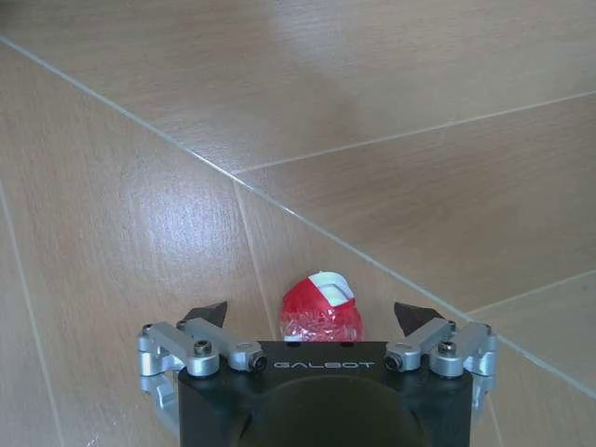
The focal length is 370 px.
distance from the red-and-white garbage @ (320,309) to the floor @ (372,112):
15.0 centimeters
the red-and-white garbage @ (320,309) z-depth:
22.2 centimeters
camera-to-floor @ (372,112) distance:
27.0 centimeters
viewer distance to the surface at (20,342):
22.5 centimeters
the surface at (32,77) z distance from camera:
23.6 centimeters
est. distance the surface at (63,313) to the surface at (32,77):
15.4 centimeters
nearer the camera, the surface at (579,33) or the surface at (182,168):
the surface at (182,168)
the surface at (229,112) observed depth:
25.4 centimeters
